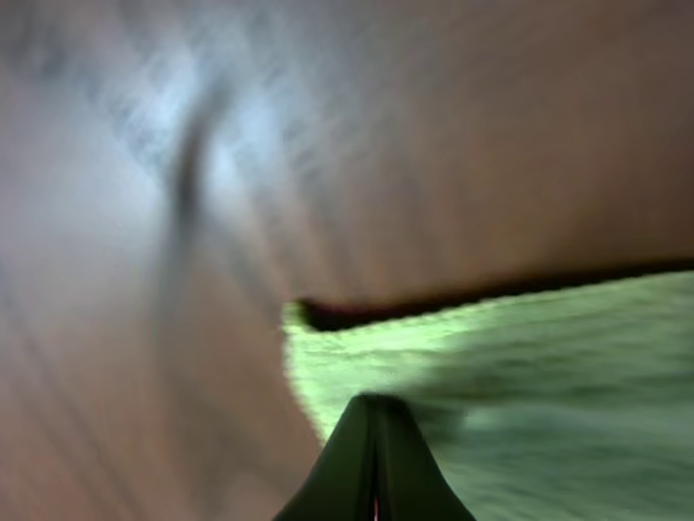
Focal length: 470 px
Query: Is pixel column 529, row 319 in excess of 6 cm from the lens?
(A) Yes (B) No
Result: A
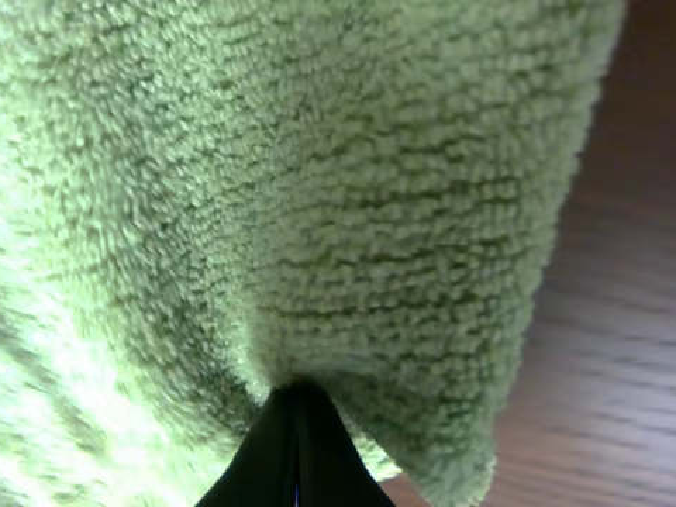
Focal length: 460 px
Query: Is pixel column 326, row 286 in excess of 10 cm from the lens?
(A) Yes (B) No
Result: B
